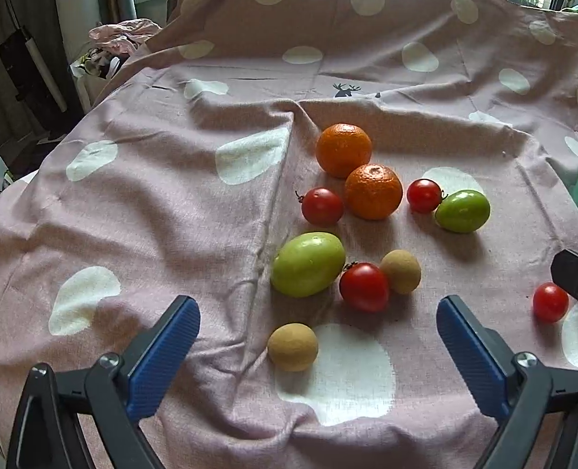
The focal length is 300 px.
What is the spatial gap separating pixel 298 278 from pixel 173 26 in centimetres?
54.8

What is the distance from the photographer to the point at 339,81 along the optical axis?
1.213 ft

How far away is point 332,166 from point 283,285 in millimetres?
113

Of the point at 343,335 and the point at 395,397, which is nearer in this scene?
the point at 395,397

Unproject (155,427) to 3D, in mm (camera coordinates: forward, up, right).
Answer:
(124, -106, -76)

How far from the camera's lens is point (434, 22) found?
38.6cm

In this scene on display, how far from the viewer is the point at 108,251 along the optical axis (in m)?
0.199

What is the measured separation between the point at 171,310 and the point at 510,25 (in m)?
0.721

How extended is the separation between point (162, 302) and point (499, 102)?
51.9 cm

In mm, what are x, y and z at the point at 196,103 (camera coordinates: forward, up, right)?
(312, 152, -113)

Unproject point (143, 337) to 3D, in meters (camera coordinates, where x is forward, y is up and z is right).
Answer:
(0.087, -0.035, -0.050)

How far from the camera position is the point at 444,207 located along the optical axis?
7.79 inches

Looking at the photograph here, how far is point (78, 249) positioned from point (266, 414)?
0.195 metres

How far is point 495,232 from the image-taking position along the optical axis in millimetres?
204

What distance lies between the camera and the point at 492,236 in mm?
202

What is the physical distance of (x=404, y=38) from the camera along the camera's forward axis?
39.7cm

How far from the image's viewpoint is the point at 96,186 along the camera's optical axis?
9.50 inches

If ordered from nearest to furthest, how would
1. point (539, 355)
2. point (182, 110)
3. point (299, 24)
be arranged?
point (539, 355) → point (182, 110) → point (299, 24)

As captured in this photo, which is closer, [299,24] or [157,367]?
[157,367]

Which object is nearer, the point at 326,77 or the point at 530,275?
the point at 530,275

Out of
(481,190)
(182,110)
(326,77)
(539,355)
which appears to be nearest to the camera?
(539,355)

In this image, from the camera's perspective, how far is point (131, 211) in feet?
0.726

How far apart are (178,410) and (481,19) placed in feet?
2.354
